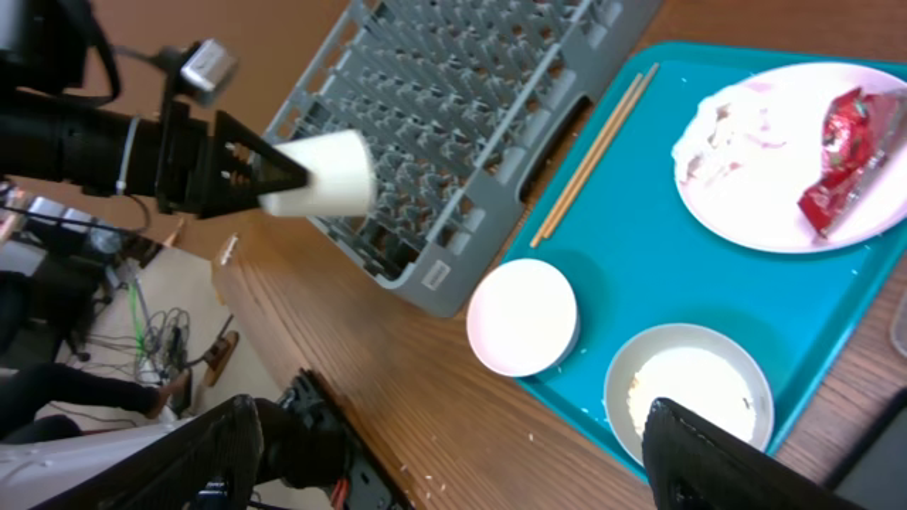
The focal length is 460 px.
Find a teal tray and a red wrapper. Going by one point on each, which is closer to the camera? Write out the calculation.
Teal tray: at (656, 274), depth ≈ 44.8 cm
Red wrapper: at (865, 115), depth ≈ 37.6 cm
Compare the depths: 37.6 < 44.8
Answer: red wrapper
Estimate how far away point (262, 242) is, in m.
0.889
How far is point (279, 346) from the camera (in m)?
0.744
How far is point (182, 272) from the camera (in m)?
2.827
